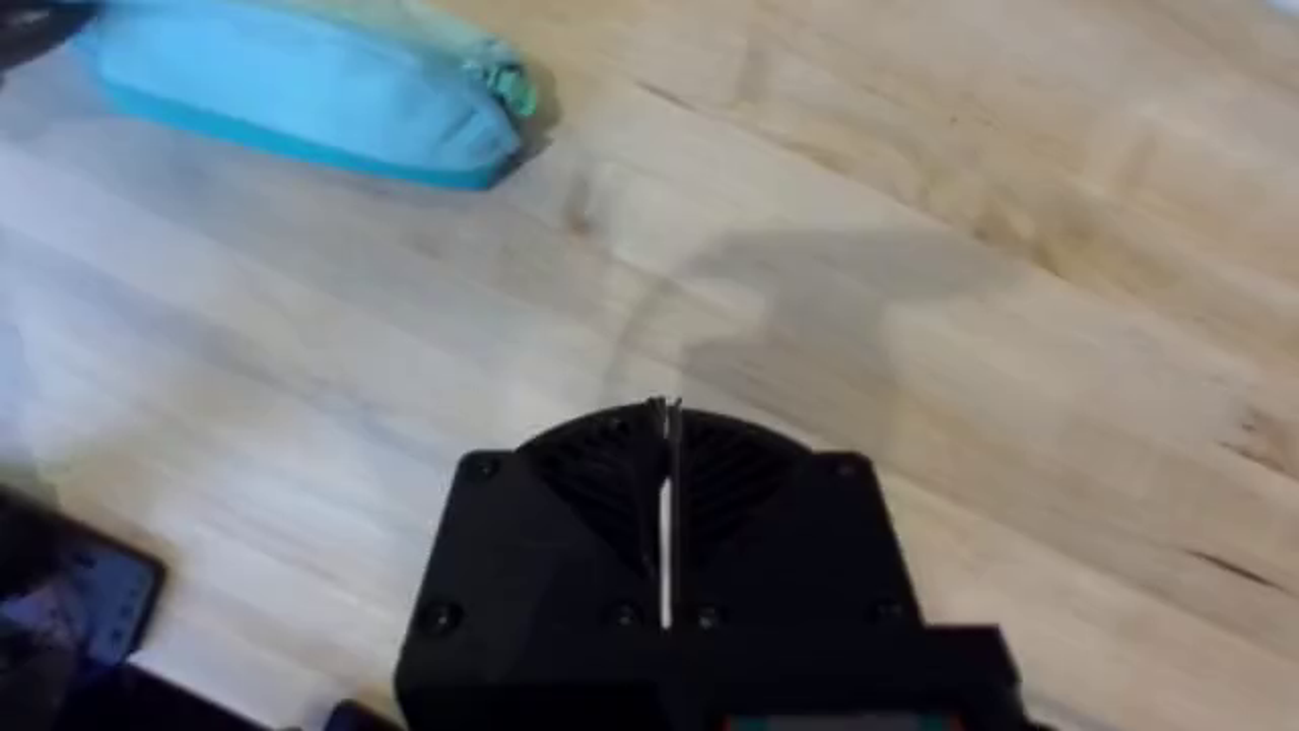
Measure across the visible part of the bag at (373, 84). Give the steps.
Real span ≈ 21.7 cm
Opposite edges: (78, 35), (535, 111)
Span in the image = √((535 - 78)² + (111 - 35)²) = 463 px
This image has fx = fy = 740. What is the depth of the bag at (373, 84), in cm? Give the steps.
Depth = focal length × real span / span in the image = 740 × 21.7 / 463 = 34.7 cm
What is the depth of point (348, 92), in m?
0.349
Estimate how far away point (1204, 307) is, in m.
0.395
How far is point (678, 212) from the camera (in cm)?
40.7
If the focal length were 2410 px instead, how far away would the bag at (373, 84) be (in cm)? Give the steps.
Depth = focal length × real span / span in the image = 2410 × 21.7 / 463 = 113.0 cm
